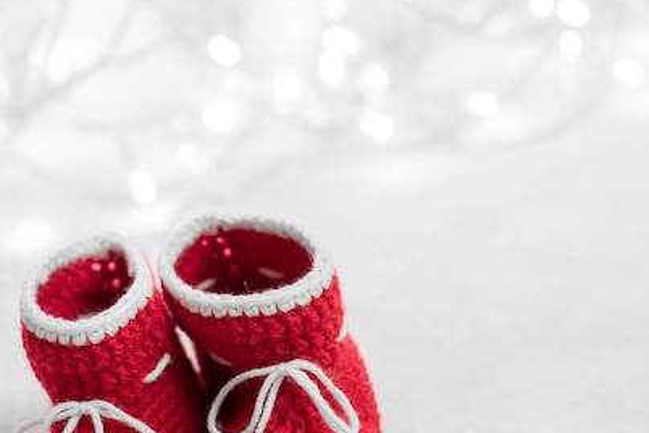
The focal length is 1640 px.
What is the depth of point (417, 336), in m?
0.557
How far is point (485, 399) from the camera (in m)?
0.517
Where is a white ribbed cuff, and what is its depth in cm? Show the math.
Position in the image: (249, 299)
Edges: (160, 265), (333, 277)
Size in the image = sqrt((333 - 160)^2 + (277 - 265)^2) = 173 px
Real size: about 4.9 cm
Depth = focal length * real size / size in the image = 1640 * 4.9 / 173 = 46.5 cm
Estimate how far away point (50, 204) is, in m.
0.681
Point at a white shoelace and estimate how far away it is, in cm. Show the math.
Position in the image: (268, 403)
Edges: (209, 424), (352, 406)
Size in the image = sqrt((352 - 209)^2 + (424 - 406)^2) = 144 px
Real size: about 4.1 cm
Depth = focal length * real size / size in the image = 1640 * 4.1 / 144 = 46.7 cm
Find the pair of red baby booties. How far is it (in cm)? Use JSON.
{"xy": [194, 407], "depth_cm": 49.0}
